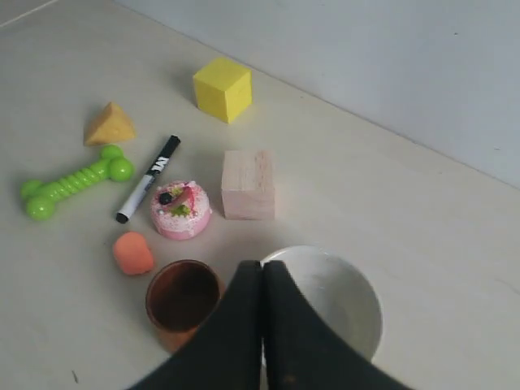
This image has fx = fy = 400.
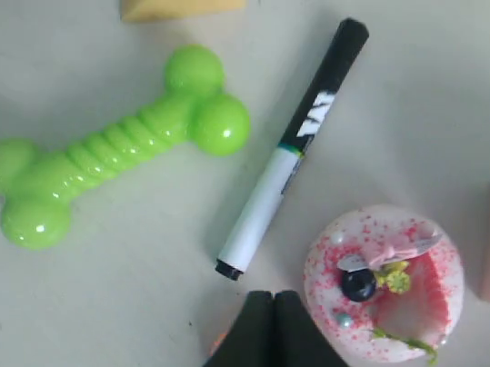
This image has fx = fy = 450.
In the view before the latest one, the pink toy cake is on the left.
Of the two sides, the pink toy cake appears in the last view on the right.
